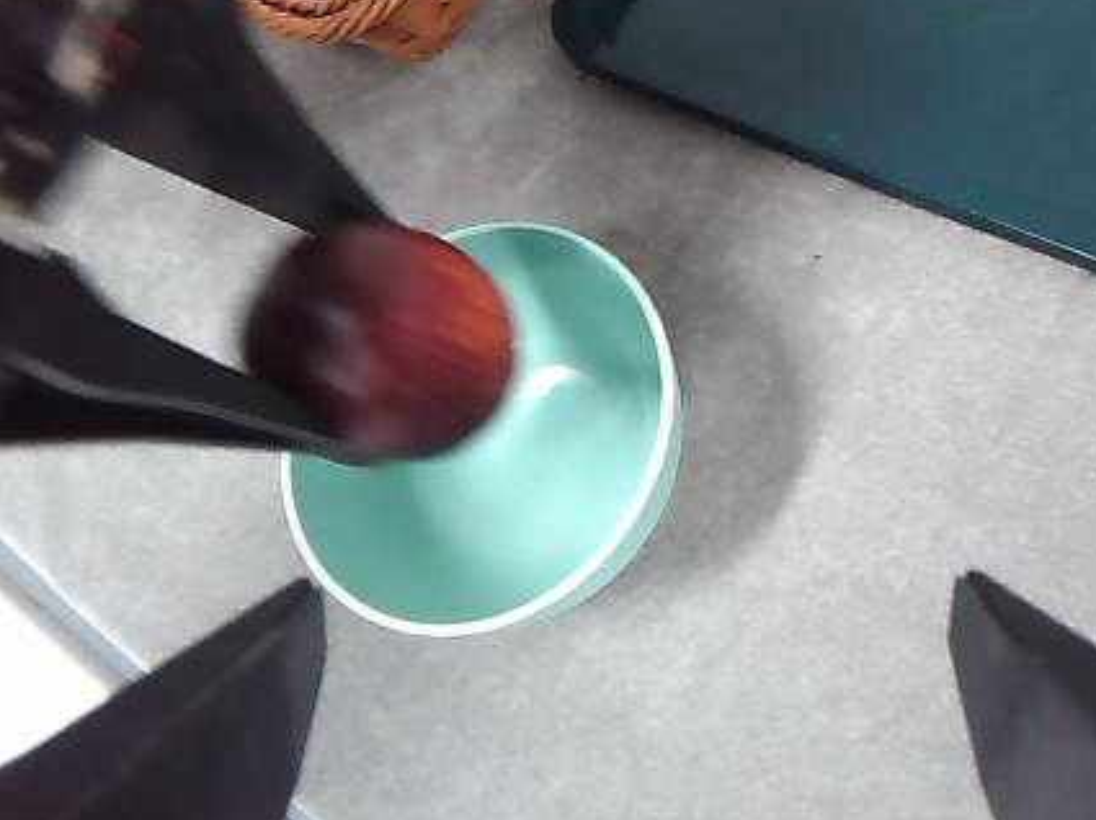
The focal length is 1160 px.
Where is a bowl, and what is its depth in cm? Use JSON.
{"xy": [499, 532], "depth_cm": 36.2}
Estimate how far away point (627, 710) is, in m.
0.332
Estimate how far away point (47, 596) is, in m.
0.419
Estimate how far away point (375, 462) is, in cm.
25.9
